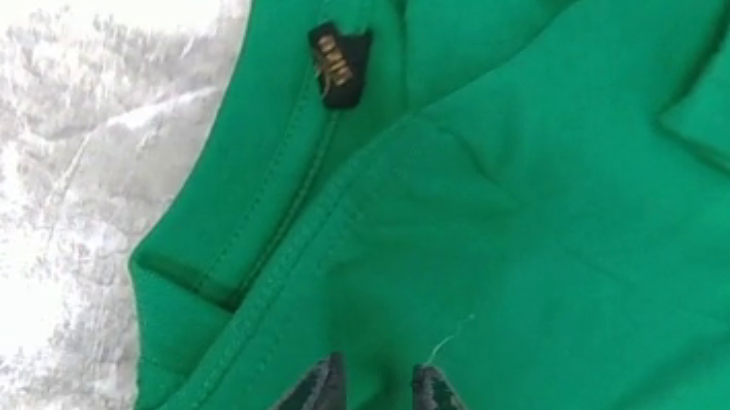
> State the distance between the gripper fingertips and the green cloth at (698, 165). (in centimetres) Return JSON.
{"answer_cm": 10.9}
